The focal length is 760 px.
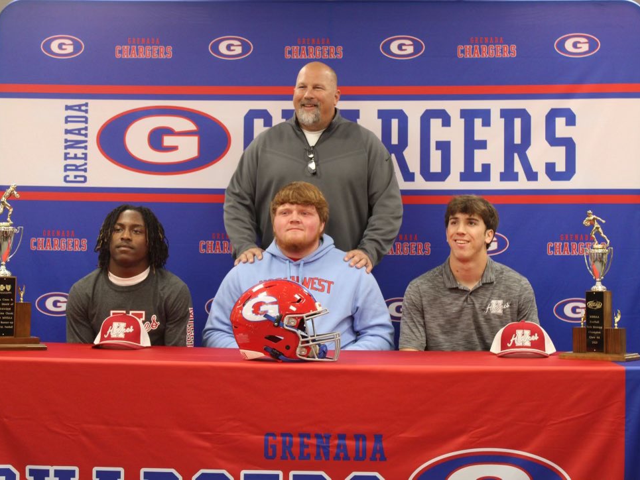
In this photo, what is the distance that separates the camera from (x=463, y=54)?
4.02 metres

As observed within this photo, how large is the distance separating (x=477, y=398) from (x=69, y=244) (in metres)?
2.72

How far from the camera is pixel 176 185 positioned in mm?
4076

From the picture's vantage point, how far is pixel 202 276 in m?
4.05

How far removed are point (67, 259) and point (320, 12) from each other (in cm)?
190

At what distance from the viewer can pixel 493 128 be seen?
4019mm

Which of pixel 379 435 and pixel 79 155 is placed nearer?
pixel 379 435

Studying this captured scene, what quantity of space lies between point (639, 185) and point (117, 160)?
2.77 metres

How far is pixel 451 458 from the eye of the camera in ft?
6.69

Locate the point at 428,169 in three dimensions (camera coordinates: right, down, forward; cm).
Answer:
(58, -38, 404)

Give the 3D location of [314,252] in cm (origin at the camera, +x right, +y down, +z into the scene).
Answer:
(-2, 5, 313)

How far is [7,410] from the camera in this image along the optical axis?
2.09 metres

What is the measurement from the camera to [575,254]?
397 centimetres

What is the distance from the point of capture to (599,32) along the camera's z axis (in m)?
3.98

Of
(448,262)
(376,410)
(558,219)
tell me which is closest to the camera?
(376,410)

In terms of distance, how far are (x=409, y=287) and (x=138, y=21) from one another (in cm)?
213

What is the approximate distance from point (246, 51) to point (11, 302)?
84.4 inches

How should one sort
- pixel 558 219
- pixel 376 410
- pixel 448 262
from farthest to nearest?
pixel 558 219 > pixel 448 262 > pixel 376 410

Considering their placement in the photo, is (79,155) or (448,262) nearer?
(448,262)

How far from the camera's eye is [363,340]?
2958 mm

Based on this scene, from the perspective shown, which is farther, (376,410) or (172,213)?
(172,213)

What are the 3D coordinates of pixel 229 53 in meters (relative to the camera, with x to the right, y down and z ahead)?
(-0.49, -1.01, 4.08)

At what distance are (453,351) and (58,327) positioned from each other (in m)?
2.32
